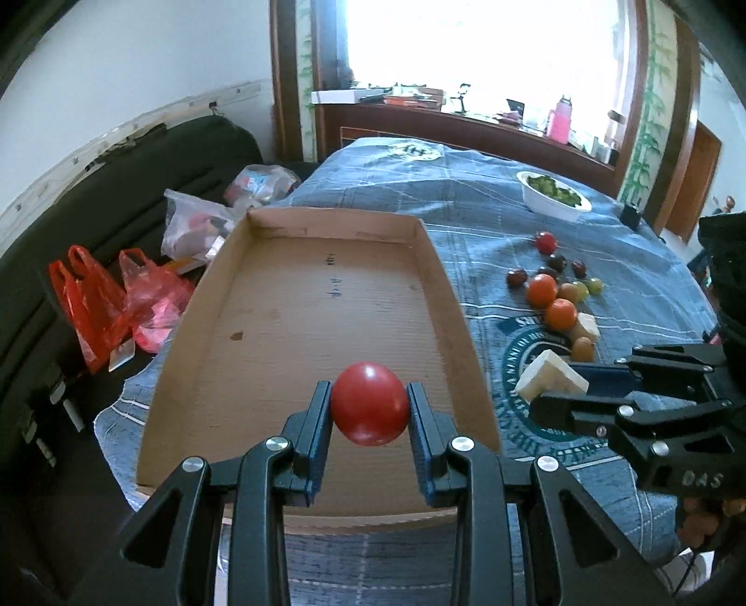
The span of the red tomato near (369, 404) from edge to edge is 1.2 inches.
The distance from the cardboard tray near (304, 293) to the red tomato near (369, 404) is 7.1 inches.
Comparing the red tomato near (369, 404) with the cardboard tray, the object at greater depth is the cardboard tray.
